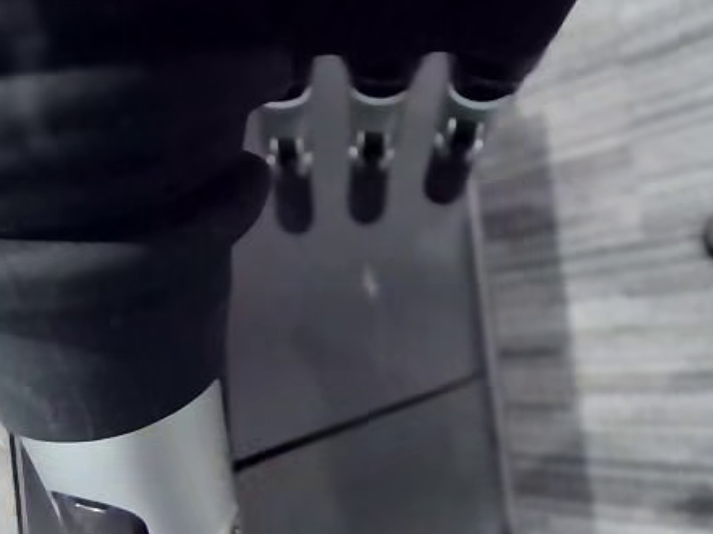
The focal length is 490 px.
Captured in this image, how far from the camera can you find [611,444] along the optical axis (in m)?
0.57

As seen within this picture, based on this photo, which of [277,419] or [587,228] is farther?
[587,228]

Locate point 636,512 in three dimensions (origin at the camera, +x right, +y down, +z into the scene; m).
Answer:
(0.321, 0.282, 0.556)

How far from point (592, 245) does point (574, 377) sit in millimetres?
162

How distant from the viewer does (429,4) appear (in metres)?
0.08

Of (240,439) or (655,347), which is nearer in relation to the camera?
(240,439)

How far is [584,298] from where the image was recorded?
0.58m

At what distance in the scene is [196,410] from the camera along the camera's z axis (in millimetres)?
70

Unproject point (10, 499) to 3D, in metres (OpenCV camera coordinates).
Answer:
(-0.114, 0.076, 0.157)

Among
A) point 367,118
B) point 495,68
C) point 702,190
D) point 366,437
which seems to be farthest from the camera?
point 702,190

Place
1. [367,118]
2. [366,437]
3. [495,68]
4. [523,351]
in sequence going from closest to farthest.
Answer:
1. [495,68]
2. [367,118]
3. [366,437]
4. [523,351]

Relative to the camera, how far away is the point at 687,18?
0.51 m

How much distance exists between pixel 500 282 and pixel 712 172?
256 millimetres

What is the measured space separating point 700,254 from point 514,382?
10.18 inches

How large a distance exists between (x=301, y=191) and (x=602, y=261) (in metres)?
0.51

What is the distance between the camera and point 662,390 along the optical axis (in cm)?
53.7

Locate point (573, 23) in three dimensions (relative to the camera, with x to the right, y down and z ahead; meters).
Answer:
(0.255, -0.288, 0.581)

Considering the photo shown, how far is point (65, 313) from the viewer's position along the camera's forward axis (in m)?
0.05

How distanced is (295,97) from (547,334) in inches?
22.34

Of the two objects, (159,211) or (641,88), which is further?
(641,88)

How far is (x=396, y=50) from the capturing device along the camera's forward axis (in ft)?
0.28

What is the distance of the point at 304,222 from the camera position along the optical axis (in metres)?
0.17

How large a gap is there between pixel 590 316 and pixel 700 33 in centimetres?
31.8
